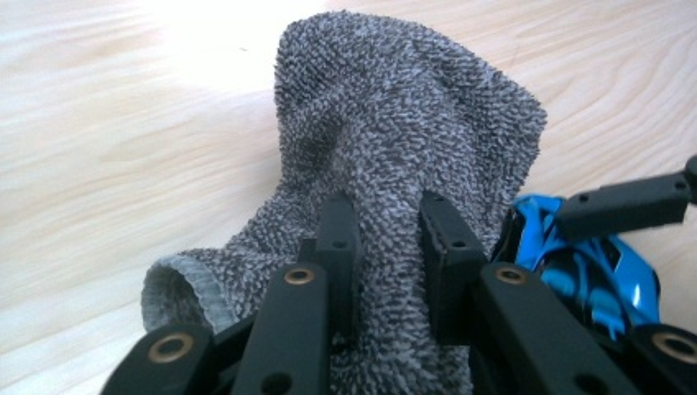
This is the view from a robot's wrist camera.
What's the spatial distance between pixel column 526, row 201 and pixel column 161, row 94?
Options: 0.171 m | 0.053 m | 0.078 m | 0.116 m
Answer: 0.171 m
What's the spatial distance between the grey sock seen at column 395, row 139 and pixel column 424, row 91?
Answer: 0.019 m
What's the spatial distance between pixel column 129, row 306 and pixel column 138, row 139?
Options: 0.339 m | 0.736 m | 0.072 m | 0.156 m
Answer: 0.072 m
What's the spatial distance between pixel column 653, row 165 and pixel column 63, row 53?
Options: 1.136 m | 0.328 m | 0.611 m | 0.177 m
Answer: 0.328 m
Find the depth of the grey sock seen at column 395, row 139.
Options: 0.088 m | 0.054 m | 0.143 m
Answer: 0.088 m
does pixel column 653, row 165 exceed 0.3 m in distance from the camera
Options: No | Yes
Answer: No
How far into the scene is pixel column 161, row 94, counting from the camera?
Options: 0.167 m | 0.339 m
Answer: 0.167 m
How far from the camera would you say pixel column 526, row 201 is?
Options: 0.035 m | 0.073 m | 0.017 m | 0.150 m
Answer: 0.150 m
